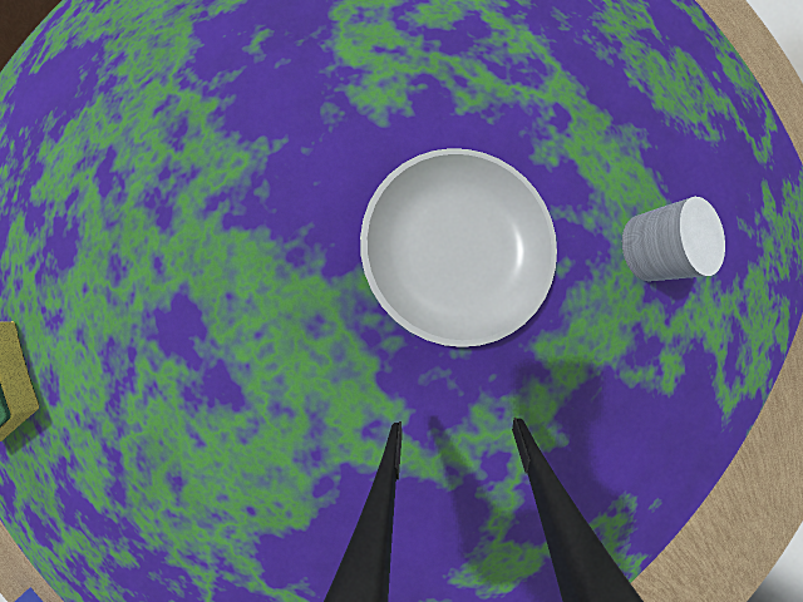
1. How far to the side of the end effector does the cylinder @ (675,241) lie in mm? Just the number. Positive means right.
112
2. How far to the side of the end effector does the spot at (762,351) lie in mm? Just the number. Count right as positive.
287
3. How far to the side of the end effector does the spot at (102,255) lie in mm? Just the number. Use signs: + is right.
-202
